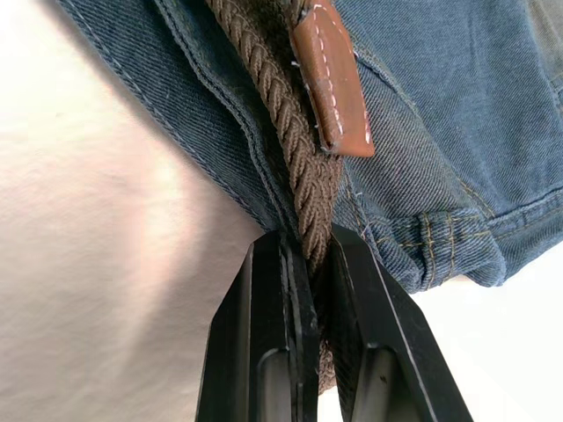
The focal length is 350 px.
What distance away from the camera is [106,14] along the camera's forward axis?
8.5cm

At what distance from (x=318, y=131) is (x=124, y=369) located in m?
0.075

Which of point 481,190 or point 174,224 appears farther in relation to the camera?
point 481,190

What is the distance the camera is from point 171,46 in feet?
0.297

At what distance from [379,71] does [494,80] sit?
0.374ft

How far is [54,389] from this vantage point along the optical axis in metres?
0.080

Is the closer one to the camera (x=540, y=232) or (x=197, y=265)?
(x=197, y=265)

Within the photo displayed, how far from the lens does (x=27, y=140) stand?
0.086m

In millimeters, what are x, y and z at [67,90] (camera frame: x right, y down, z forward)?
(-57, -31, 91)

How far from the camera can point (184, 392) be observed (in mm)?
90

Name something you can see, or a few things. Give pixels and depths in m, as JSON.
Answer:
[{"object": "belt", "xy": [307, 177], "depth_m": 0.078}]

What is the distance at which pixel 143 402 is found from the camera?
8.6cm

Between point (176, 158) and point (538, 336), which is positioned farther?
point (538, 336)

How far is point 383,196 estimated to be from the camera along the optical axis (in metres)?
0.113

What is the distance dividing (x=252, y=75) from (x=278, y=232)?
3.7 centimetres

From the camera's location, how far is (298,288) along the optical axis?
2.68 inches

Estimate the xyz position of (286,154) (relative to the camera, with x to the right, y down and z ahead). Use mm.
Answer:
(1, -12, 78)

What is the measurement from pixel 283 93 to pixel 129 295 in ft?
0.209
